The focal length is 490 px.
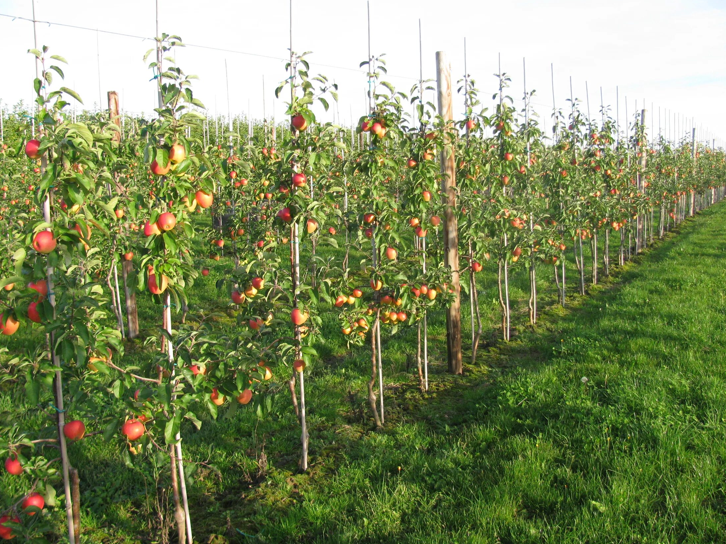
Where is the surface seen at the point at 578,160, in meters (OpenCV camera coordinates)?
(4.18, -2.17, 9.46)

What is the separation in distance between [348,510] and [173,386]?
1.38m

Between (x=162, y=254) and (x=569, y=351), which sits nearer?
(x=162, y=254)

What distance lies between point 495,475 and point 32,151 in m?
3.14

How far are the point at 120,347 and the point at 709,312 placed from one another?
664 centimetres

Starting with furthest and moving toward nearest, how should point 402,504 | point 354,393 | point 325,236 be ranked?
1. point 354,393
2. point 325,236
3. point 402,504

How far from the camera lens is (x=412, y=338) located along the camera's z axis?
644cm

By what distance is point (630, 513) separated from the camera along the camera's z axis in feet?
8.85

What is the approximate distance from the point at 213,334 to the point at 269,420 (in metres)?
1.85

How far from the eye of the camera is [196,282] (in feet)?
28.7

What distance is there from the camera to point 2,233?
640 centimetres

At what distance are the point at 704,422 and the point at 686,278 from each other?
5.51 m

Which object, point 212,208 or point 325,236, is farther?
point 212,208

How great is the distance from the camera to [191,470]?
9.20 feet

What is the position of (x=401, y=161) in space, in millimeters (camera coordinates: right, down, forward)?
(367, -1064, 4693)

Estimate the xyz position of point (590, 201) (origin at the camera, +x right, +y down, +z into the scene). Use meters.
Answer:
(4.03, -1.24, 8.65)

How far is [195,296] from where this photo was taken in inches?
319

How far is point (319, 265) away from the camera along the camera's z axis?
373cm

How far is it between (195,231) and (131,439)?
1118 mm

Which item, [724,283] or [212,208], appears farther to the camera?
[212,208]

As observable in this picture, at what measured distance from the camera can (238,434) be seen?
13.8 ft

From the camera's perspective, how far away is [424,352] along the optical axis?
526 cm

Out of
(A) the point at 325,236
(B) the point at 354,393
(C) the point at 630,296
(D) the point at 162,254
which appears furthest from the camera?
(C) the point at 630,296
